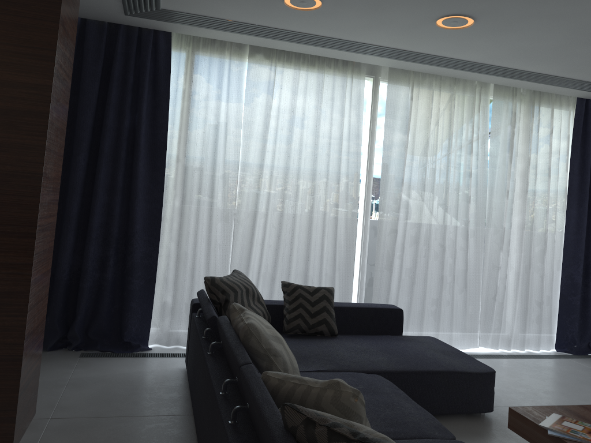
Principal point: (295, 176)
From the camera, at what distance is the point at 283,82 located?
14.7 feet

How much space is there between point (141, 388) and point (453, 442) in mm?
1985

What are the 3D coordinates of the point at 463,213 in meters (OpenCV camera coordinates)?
(1.59, 0.35, 4.83)

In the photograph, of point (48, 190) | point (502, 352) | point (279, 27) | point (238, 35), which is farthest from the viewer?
point (502, 352)

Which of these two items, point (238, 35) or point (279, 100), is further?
point (279, 100)

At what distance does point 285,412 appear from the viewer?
1.43 metres

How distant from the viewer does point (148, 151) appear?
411cm

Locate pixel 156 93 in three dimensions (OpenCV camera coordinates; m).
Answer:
(-1.12, -0.67, 4.13)

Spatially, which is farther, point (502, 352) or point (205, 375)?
point (502, 352)

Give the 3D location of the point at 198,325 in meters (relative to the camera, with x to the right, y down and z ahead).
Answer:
(-0.60, 0.93, 3.17)

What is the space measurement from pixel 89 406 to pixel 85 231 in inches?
58.4

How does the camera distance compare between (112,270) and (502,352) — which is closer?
(112,270)

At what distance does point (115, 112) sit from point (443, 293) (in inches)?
131

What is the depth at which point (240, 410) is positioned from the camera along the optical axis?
1830 mm

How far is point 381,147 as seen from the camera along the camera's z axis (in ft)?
16.0

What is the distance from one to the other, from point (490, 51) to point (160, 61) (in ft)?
8.60

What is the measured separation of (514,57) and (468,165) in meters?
1.13

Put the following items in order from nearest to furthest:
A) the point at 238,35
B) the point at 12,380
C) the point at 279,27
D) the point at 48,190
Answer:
the point at 12,380 < the point at 48,190 < the point at 279,27 < the point at 238,35

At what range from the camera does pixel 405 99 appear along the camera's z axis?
470cm

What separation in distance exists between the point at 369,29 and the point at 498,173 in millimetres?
2193

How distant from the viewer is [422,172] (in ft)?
15.4

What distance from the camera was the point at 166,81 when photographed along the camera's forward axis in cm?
415

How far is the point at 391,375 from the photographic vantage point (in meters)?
3.03
